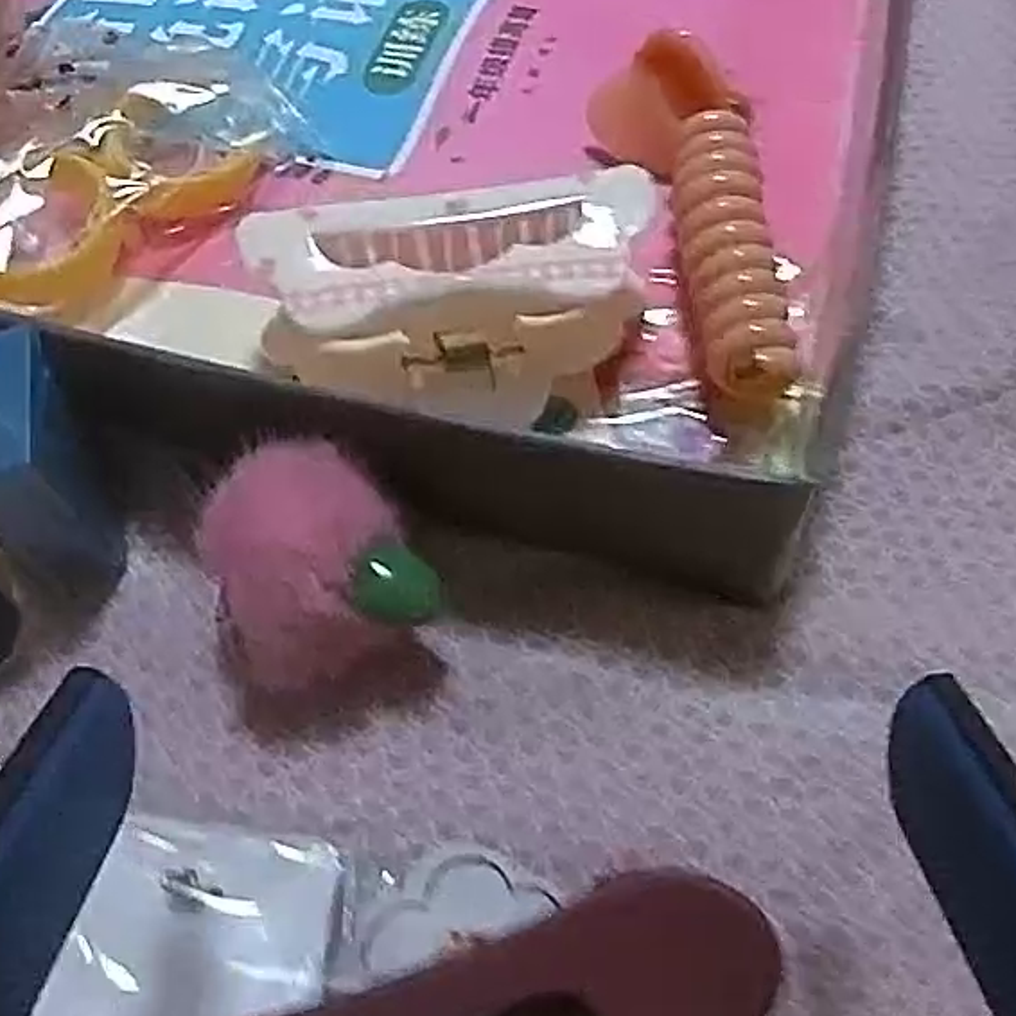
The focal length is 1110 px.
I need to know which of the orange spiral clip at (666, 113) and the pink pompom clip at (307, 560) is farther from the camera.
the orange spiral clip
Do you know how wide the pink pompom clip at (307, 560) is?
around 2.9 cm
